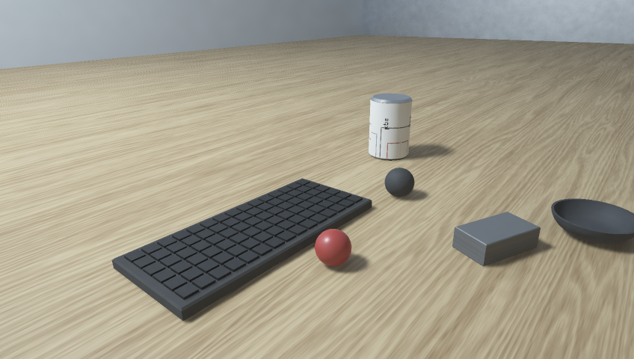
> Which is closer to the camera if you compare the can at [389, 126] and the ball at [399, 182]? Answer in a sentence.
Comparing the can at [389, 126] and the ball at [399, 182], the smaller distance from the camera belongs to the ball.
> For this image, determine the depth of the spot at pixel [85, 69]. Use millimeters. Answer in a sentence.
The spot at pixel [85, 69] appears at a camera distance of 2015 millimeters.
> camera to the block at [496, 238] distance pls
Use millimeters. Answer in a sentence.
Along the camera's viewing axis, the block at [496, 238] is 458 millimeters out.
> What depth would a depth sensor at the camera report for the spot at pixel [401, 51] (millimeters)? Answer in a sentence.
The range from the camera to the spot at pixel [401, 51] is 2679 millimeters.
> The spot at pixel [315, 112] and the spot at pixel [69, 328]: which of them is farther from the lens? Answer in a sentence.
Between the spot at pixel [315, 112] and the spot at pixel [69, 328], the one lying at greater depth is the spot at pixel [315, 112].
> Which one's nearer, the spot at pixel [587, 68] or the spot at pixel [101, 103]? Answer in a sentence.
Looking at the spot at pixel [587, 68] and the spot at pixel [101, 103], the camera sits closer to the spot at pixel [101, 103].
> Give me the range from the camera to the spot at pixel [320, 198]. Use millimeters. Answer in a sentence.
The estimated depth of the spot at pixel [320, 198] from the camera is 583 millimeters.
